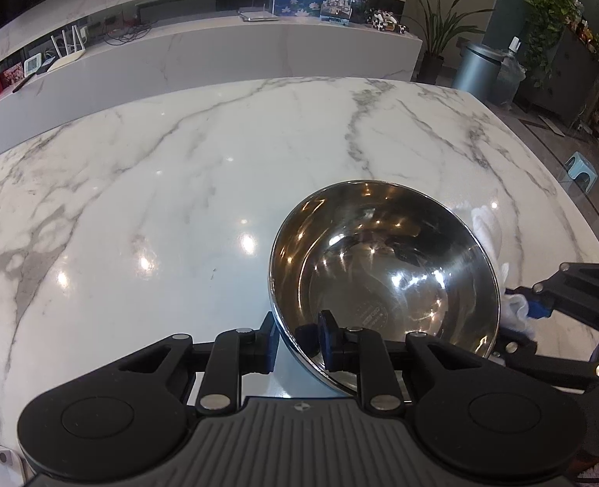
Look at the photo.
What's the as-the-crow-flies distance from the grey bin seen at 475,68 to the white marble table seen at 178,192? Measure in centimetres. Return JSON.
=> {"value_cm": 180.0}
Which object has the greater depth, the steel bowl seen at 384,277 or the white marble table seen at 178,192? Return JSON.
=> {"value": "white marble table"}
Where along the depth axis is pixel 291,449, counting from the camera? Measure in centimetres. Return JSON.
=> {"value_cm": 4.6}
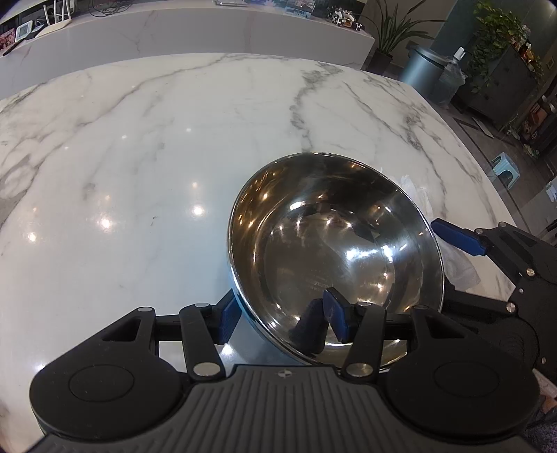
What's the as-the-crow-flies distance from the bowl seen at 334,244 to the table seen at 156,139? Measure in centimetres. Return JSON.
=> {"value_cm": 19.4}
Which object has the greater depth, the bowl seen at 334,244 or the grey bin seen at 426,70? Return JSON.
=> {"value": "grey bin"}
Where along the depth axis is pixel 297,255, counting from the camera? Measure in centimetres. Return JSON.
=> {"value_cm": 18.3}
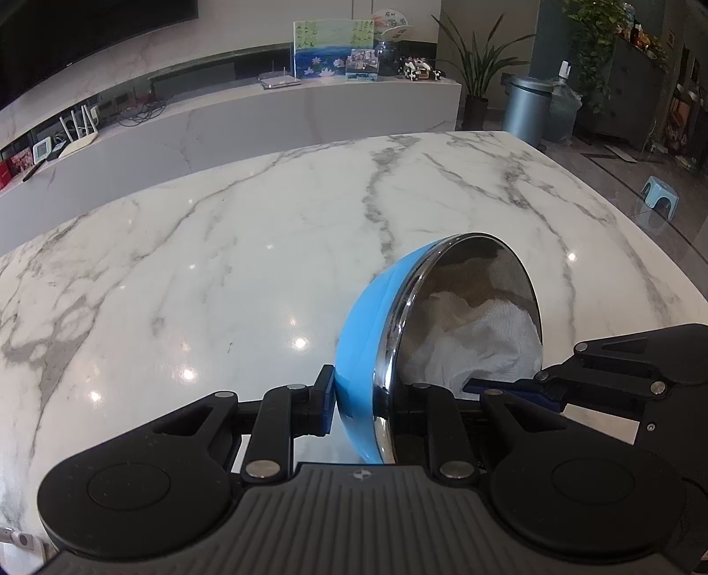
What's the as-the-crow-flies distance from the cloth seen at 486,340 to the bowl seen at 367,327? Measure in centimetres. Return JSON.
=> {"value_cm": 7.8}
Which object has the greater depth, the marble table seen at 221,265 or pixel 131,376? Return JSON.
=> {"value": "marble table seen at 221,265"}
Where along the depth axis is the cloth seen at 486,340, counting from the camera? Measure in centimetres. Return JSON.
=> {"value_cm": 16.2}
